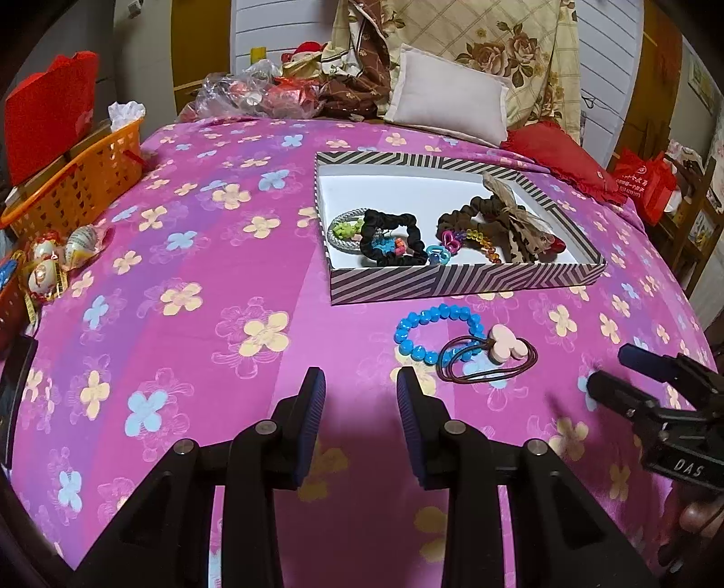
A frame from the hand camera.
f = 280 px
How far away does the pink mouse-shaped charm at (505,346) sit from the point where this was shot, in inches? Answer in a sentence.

Measured from the camera, the pink mouse-shaped charm at (505,346) is 7.3 inches away.

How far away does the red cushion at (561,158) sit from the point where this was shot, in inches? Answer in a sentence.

Measured from the camera, the red cushion at (561,158) is 21.4 inches away.

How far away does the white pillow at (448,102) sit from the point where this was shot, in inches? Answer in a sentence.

Measured from the camera, the white pillow at (448,102) is 26.4 inches away.

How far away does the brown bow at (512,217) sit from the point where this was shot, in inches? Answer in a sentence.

Measured from the camera, the brown bow at (512,217) is 9.7 inches away.

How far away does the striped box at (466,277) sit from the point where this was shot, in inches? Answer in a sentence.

Measured from the camera, the striped box at (466,277) is 8.1 inches away.

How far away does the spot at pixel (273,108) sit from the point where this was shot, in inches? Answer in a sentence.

Measured from the camera, the spot at pixel (273,108) is 25.3 inches away.

